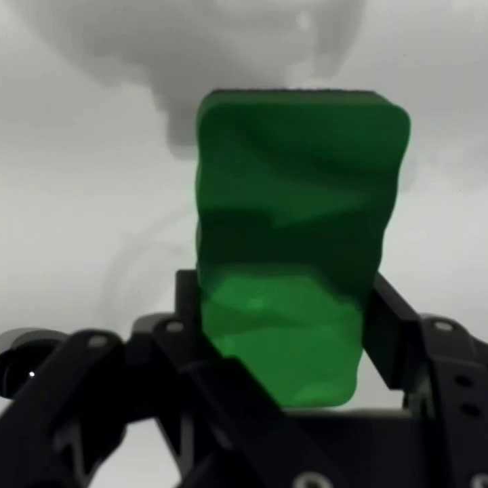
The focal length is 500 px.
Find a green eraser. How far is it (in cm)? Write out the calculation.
Position in the image: (300, 183)
Edges: (197, 246), (382, 251)
Size in the image = √((382 - 197)² + (251 - 246)²) = 185 px
True size ≈ 5.4 cm
Depth = focal length · true size / size in the image = 500 · 5.4 / 185 = 14.6 cm
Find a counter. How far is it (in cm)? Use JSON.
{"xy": [53, 237], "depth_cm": 31.8}
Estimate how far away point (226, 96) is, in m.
0.136
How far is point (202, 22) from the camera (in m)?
0.253
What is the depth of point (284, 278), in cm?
14.9
